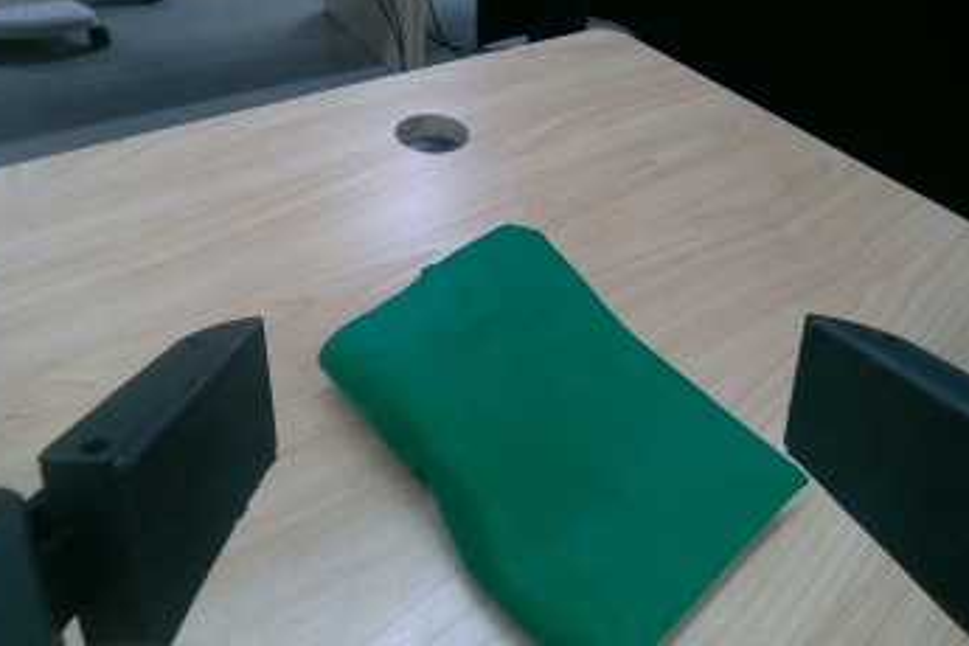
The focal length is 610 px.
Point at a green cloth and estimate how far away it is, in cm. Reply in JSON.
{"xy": [608, 487], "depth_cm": 21.8}
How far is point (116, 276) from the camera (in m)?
0.298
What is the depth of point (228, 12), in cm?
185.1
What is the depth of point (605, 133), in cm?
42.6
